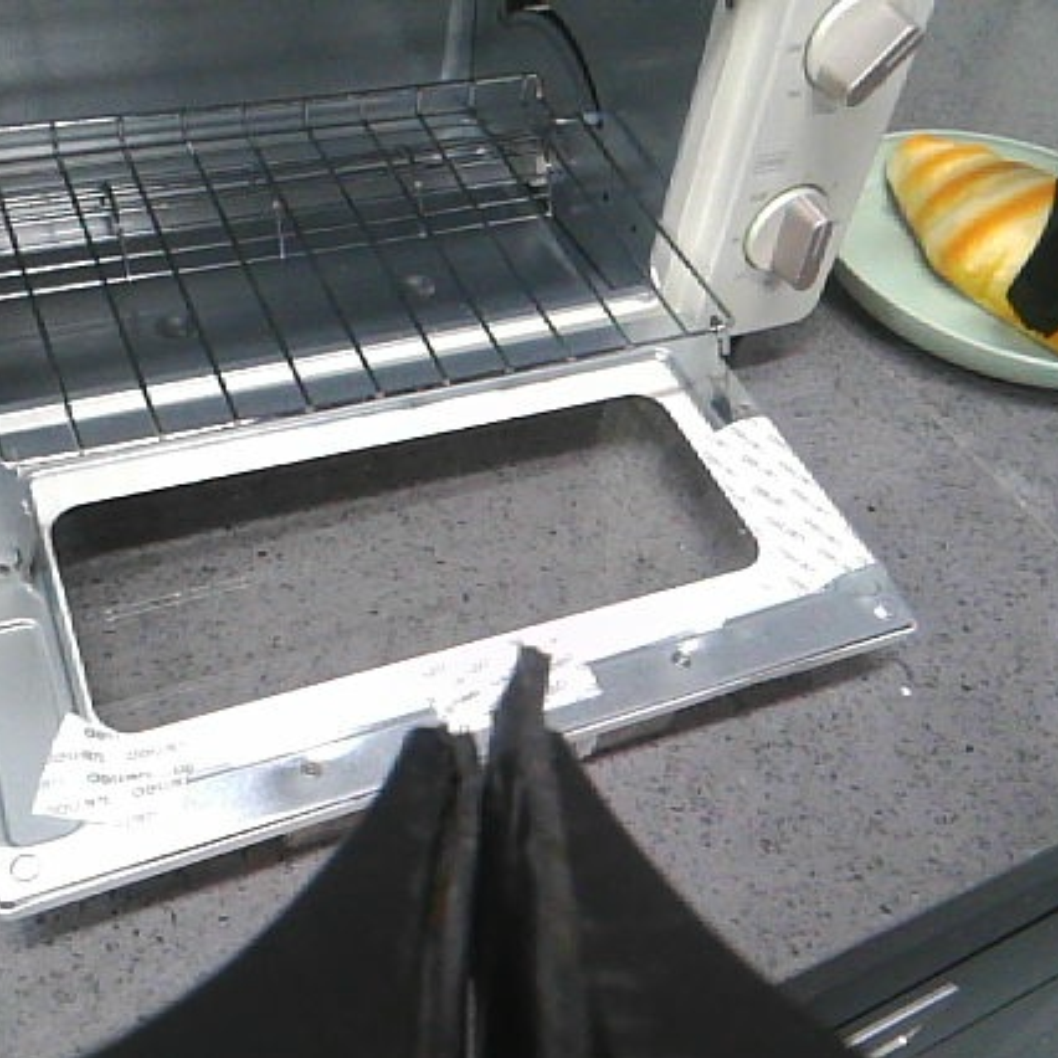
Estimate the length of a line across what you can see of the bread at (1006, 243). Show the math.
True size: about 6.4 cm
Edge pixels: (971, 296), (1051, 176)
Size in the image = sqrt((1051 - 971)^2 + (296 - 176)^2) = 144 px
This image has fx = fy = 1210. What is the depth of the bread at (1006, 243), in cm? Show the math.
Distance = focal length * true size / size in the image = 1210 * 6.4 / 144 = 53.8 cm
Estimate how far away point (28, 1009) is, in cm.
31.7
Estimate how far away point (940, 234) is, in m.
0.58
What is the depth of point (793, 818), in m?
0.38
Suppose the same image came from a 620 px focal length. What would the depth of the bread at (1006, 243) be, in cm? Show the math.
Distance = focal length * true size / size in the image = 620 * 6.4 / 144 = 27.6 cm
